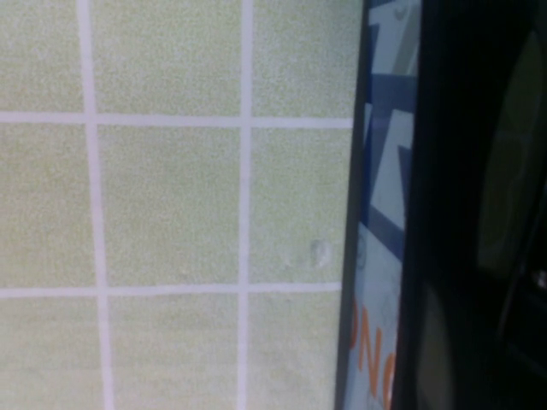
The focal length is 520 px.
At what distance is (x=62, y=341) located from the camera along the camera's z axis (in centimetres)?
15.4

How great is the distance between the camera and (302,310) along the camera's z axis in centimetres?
16.3

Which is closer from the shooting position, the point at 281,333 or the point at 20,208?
the point at 20,208

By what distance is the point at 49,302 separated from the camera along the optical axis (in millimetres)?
150

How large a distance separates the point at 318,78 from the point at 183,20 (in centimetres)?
3.9

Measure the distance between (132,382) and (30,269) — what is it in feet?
0.152

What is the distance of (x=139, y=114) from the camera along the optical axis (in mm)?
140

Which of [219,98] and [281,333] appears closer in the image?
[219,98]

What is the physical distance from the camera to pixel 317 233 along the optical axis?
157 mm

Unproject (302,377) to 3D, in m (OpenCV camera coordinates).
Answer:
(0.010, 0.052, 0.169)

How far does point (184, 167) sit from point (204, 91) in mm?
22

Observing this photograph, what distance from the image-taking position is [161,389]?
16.3 cm

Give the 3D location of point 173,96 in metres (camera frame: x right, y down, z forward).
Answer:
(-0.027, -0.032, 0.140)

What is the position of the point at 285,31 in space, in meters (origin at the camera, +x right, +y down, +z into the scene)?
(0.004, -0.050, 0.140)

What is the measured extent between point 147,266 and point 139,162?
0.101 ft

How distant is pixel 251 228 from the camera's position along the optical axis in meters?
0.154

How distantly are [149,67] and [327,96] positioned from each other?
0.161 ft

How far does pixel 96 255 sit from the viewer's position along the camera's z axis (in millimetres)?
149

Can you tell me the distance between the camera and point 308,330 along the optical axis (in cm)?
16.5

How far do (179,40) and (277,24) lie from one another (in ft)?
0.086
